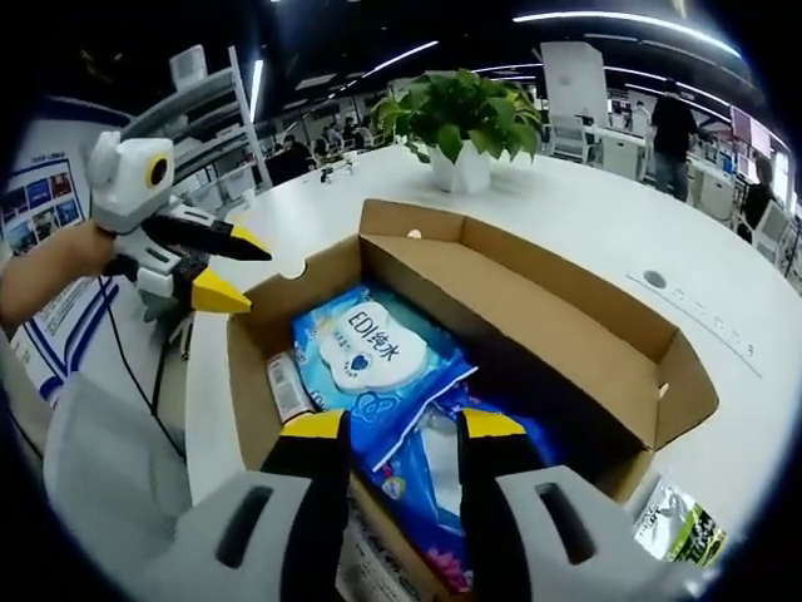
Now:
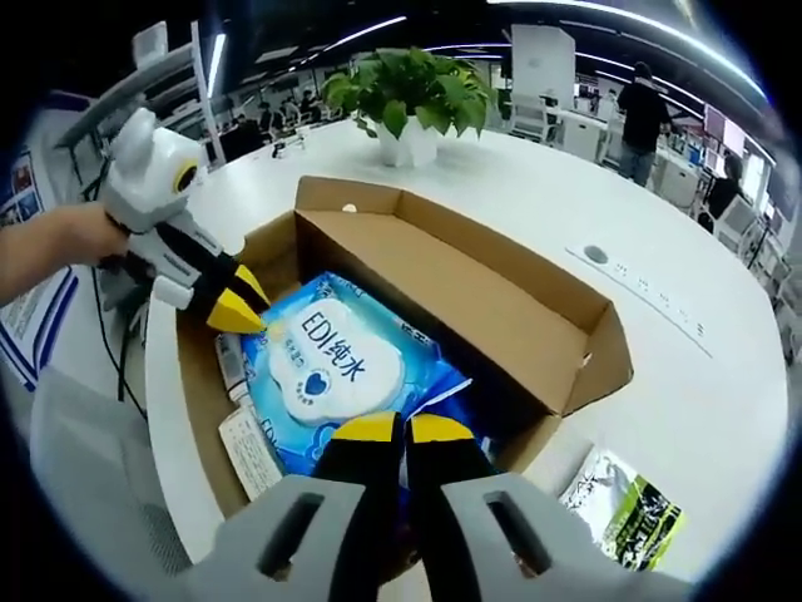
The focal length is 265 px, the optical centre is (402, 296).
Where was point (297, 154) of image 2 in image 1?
[346, 179]
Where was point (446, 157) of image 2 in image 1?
[499, 182]
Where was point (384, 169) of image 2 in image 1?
[439, 194]
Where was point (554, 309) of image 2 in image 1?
[624, 338]
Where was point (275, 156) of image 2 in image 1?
[323, 180]
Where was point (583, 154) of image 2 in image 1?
[625, 174]
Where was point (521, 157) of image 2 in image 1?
[571, 180]
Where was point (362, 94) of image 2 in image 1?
[414, 118]
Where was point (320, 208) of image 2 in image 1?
[384, 233]
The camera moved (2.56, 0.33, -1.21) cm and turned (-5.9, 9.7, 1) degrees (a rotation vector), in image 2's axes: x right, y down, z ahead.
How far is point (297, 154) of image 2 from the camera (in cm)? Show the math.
Match in image 1: (346, 179)
Lens distortion: too large to triangulate
Depth by eye: about 84.1 cm
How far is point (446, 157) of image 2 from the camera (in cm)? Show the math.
Match in image 1: (499, 182)
Lens distortion: too large to triangulate
Depth by eye: about 60.9 cm
